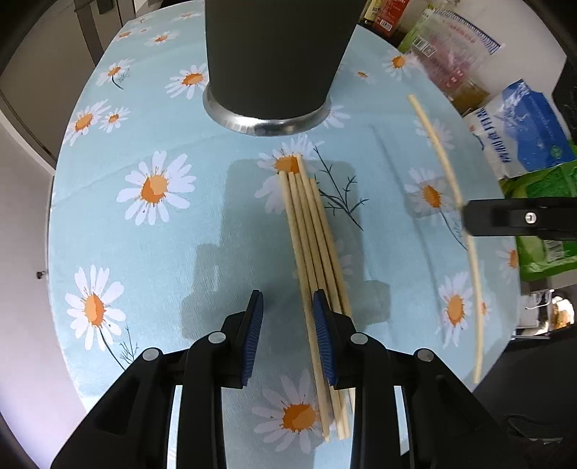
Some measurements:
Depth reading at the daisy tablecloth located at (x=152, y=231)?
The daisy tablecloth located at (x=152, y=231) appears at a camera distance of 127 mm.
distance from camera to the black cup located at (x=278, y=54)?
The z-distance from the camera to the black cup located at (x=278, y=54) is 97 mm.
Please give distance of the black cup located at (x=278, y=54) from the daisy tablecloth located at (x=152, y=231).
distance from the black cup located at (x=278, y=54) to the daisy tablecloth located at (x=152, y=231) is roughly 137 mm
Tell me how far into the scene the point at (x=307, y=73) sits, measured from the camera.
The depth of the point at (x=307, y=73) is 118 mm.
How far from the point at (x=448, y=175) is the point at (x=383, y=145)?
Measured point to point, the point at (x=383, y=145) and the point at (x=448, y=175) are 88 mm apart.
